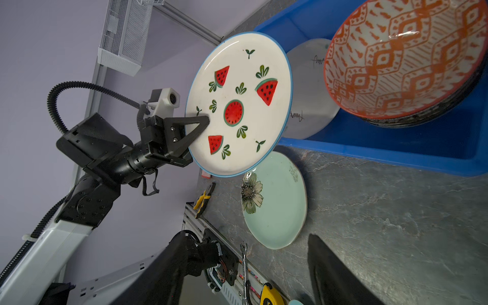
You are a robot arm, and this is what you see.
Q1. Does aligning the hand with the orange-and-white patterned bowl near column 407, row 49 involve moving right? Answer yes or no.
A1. Yes

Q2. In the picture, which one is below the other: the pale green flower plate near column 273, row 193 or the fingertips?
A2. The fingertips appear below the pale green flower plate near column 273, row 193 in the picture.

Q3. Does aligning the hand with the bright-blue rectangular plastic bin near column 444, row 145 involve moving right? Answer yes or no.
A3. Yes

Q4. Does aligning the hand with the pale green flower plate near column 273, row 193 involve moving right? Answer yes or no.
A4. Yes

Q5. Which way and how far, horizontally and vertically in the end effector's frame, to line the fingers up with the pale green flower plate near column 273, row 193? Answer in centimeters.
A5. It's 6.6 cm to the right and 18.2 cm down.

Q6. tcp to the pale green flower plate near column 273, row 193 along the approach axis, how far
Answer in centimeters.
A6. 24.8 cm from the fingertips.

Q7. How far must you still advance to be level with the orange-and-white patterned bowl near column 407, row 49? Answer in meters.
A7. Approximately 0.149 m.

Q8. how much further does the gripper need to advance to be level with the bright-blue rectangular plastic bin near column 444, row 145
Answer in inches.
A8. Approximately 4.8 in.

